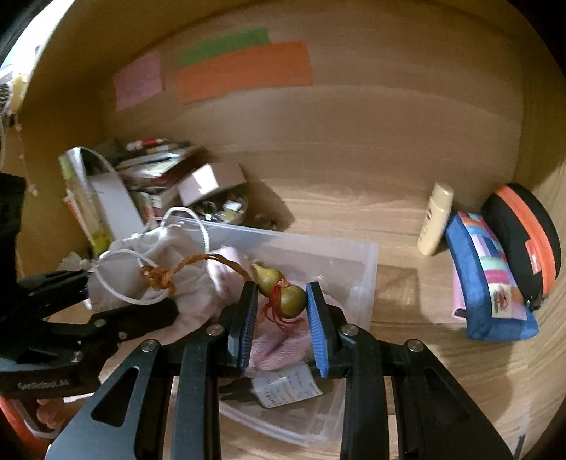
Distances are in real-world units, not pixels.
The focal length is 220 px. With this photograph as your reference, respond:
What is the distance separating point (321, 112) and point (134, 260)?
0.254 meters

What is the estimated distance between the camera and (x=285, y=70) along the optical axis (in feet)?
0.708

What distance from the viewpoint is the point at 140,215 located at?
0.283 metres

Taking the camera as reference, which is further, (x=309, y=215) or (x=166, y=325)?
(x=309, y=215)

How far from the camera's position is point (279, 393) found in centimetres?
11.9

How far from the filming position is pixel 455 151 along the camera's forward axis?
0.663ft

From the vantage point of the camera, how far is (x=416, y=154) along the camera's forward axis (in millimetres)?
227

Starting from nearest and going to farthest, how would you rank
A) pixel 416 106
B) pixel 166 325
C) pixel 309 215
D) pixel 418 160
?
pixel 166 325 < pixel 416 106 < pixel 418 160 < pixel 309 215

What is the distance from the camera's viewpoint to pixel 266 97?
245 millimetres

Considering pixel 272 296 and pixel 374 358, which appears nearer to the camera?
pixel 374 358

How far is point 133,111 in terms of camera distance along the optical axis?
298 millimetres

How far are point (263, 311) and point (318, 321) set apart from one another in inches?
1.69

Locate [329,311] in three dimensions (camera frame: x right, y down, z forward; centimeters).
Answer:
(2.2, 3.4, 9.3)

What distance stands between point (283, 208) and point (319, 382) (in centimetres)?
26.2

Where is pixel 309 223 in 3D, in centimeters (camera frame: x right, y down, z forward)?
(4.7, -1.9, 34.1)

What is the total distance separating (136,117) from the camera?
305 millimetres

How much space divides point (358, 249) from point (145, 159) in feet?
1.044

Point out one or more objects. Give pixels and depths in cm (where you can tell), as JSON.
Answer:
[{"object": "small olive gourd charm", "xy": [283, 288], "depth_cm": 11.4}, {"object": "clear plastic bin", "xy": [357, 262]}]
